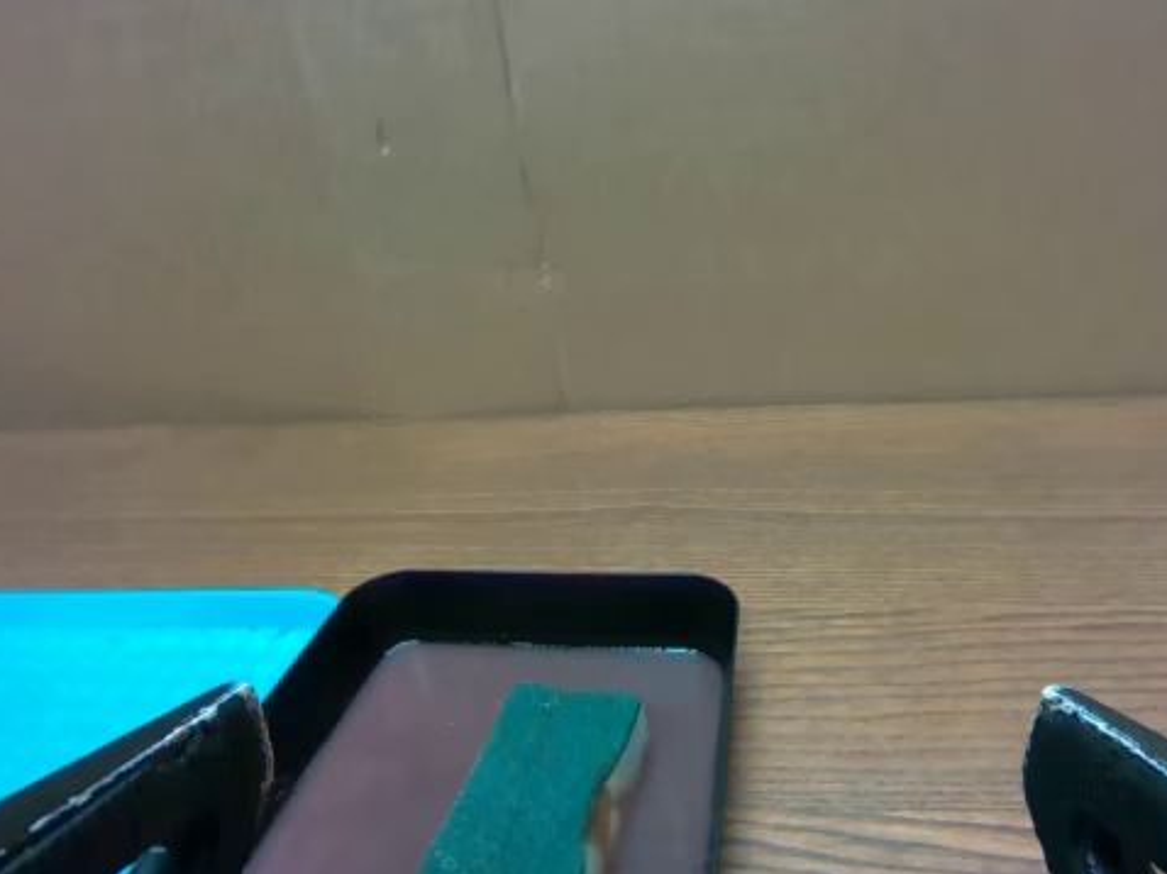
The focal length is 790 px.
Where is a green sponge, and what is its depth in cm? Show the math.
Pixel: (533, 821)
Opposite edges: (475, 769), (619, 822)
Size in pixels = √((619 − 475)² + (822 − 769)²) = 153 px
Real size ≈ 5.6 cm
Depth = focal length × real size / size in pixels = 790 × 5.6 / 153 = 28.9 cm
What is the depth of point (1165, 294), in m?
0.55
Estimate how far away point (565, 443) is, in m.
0.60
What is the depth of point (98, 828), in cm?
6.7
